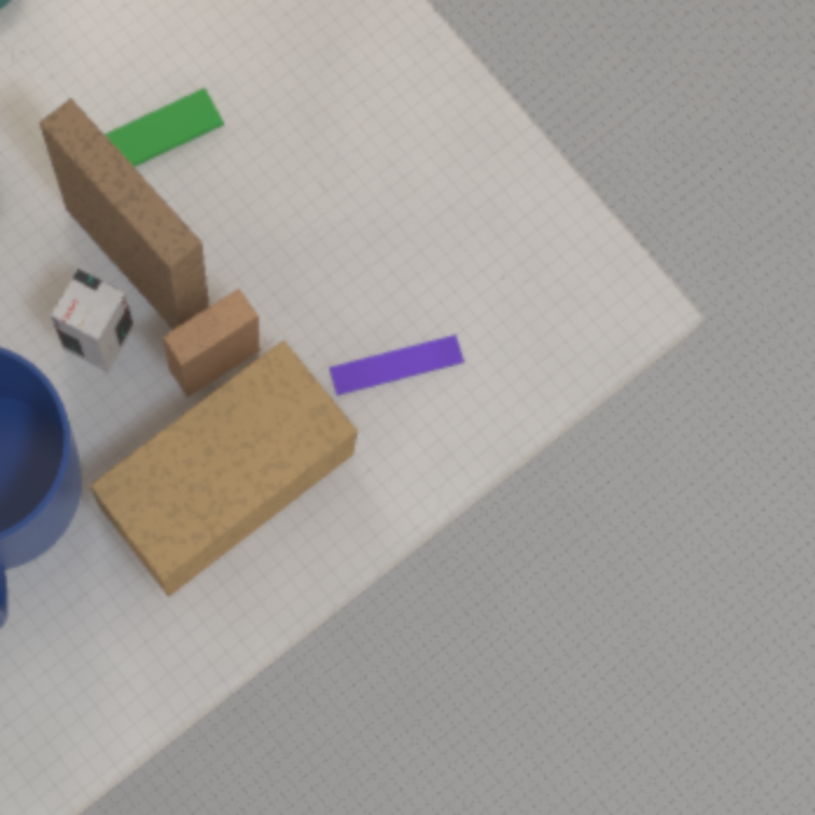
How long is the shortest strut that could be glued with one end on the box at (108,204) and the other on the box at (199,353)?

Roughly 1.0cm.

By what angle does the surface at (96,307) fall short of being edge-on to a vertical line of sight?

Roughly 89 degrees.

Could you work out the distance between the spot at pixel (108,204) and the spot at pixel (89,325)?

Roughly 6.9cm.

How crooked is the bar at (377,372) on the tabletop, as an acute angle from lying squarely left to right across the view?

Roughly 16 degrees.

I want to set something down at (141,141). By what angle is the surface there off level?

Roughly 1 degree.

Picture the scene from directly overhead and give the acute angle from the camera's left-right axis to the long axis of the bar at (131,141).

Roughly 28 degrees.

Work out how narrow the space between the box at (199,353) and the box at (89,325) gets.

Roughly 2.8cm.

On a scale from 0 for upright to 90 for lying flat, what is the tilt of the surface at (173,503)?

Roughly 90 degrees.

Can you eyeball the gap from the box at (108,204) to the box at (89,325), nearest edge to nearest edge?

Roughly 1.5cm.

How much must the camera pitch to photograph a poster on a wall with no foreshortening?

Roughly 75 degrees.

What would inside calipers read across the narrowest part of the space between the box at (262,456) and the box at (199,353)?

Roughly 1.5cm.

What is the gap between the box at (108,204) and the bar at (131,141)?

Roughly 1.5cm.

